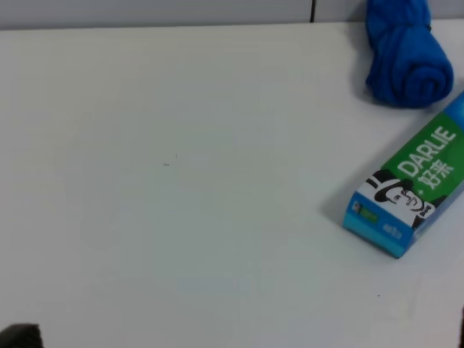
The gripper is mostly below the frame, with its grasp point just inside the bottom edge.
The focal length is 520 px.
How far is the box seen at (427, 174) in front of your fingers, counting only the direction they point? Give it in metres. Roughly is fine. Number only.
0.30
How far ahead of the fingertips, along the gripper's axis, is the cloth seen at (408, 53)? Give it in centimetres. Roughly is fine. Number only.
42
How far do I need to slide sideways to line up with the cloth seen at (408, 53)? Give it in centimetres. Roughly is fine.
16 right
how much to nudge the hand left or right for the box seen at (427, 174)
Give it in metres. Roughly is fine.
0.15 right
